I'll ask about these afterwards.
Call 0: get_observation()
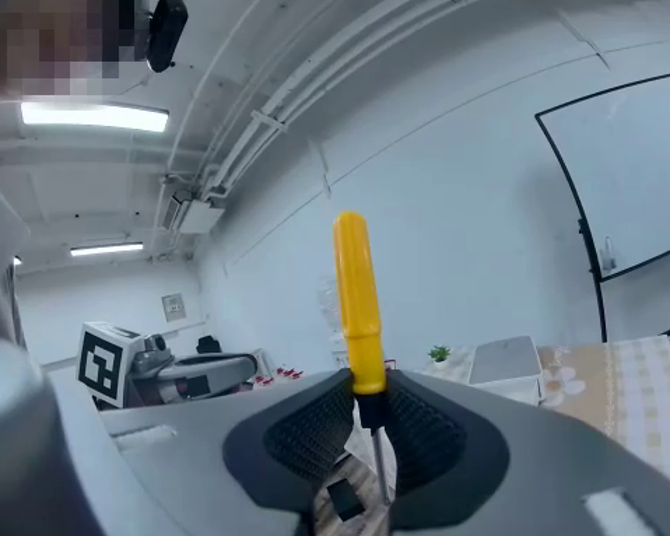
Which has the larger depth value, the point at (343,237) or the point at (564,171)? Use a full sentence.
Seen from the camera, of the point at (343,237) and the point at (564,171) the further one is the point at (564,171).
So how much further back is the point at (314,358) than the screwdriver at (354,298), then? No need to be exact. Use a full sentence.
Subtracting the depth of the screwdriver at (354,298) from that of the point at (314,358) gives 2096 millimetres.
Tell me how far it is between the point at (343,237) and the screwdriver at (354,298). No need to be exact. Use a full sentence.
The point at (343,237) and the screwdriver at (354,298) sit about 33 millimetres from each other.
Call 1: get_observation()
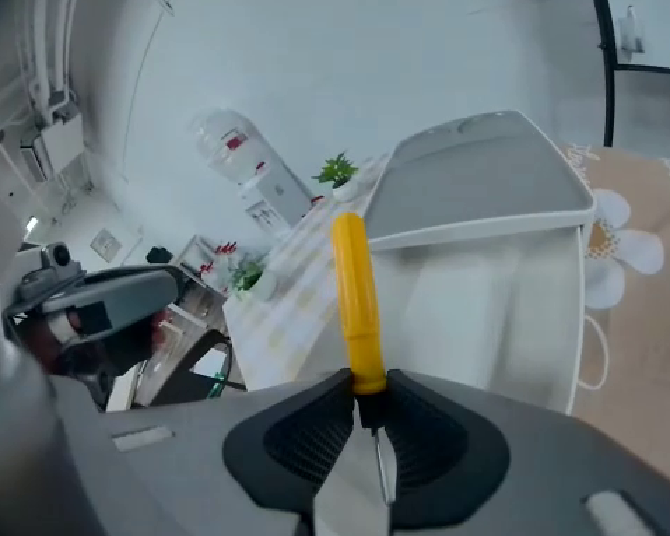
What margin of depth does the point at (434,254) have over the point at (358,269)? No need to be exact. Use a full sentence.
The depth offset of the point at (434,254) relative to the point at (358,269) is 87 millimetres.
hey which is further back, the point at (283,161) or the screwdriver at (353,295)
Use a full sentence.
As for the point at (283,161) and the screwdriver at (353,295), the farther away is the point at (283,161).
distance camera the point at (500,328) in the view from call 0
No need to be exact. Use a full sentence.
The photo places the point at (500,328) in the view from call 0 at a depth of 1043 millimetres.
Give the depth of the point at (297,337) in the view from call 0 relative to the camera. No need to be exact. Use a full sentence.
The camera's distance to the point at (297,337) in the view from call 0 comes out to 2346 millimetres.
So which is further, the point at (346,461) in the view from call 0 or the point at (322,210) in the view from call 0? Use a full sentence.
Between the point at (322,210) in the view from call 0 and the point at (346,461) in the view from call 0, the one that lies farther from the camera is the point at (322,210) in the view from call 0.
